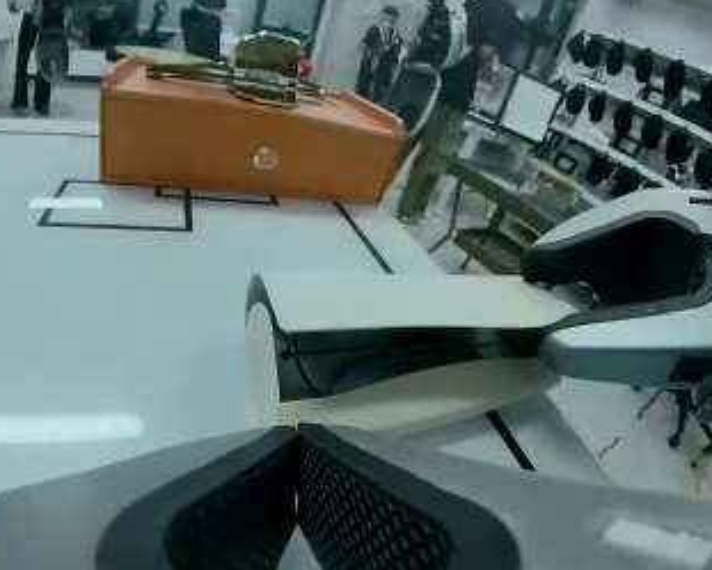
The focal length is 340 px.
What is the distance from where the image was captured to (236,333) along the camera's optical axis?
15.4 centimetres

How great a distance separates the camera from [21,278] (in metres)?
0.121

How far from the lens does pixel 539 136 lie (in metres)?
2.228

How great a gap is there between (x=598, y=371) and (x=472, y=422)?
6.0 centimetres

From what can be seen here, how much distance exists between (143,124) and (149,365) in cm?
17.0

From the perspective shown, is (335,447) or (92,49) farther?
(92,49)

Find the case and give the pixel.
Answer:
(406, 333)

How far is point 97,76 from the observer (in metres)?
3.043

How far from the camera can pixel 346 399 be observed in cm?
11.8

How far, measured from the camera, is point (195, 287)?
0.540ft

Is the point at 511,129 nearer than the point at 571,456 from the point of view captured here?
No

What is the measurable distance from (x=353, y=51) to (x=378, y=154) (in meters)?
4.902

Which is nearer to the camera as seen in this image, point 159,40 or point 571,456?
point 571,456

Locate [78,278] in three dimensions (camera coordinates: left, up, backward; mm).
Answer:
(135, 1, -137)

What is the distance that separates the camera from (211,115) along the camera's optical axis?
8.22 inches

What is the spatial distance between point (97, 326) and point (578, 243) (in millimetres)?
244

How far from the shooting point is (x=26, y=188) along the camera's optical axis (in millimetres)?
166

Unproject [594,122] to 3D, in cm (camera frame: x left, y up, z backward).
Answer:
(-176.5, 111.4, -215.5)
